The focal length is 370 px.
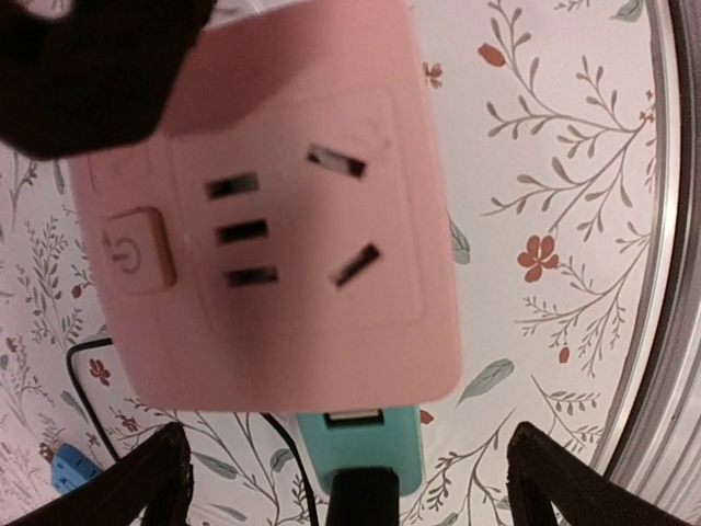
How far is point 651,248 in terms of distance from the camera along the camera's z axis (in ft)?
0.438

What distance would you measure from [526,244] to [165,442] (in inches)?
5.45

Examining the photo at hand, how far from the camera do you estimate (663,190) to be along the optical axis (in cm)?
12.2

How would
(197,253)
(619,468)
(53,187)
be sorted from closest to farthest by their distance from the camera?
1. (197,253)
2. (53,187)
3. (619,468)

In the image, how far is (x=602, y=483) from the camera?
57mm

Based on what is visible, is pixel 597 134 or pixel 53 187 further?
pixel 53 187

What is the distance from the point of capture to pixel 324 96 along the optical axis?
0.141ft

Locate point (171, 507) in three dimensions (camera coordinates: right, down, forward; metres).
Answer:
(-0.047, 0.067, 0.077)

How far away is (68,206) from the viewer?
0.149 m

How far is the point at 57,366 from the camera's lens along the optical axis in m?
0.178

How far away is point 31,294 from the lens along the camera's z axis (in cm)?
16.6

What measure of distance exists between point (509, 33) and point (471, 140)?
46 mm

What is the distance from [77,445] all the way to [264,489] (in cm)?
14.8

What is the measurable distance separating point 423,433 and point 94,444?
215mm

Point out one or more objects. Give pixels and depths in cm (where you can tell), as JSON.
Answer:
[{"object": "teal USB plug", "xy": [362, 444], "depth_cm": 7.3}, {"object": "black cable", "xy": [356, 499]}]

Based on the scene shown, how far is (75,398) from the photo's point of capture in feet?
0.600

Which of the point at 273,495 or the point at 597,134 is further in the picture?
the point at 273,495

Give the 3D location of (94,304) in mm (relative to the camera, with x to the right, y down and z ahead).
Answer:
(-130, 24, 161)
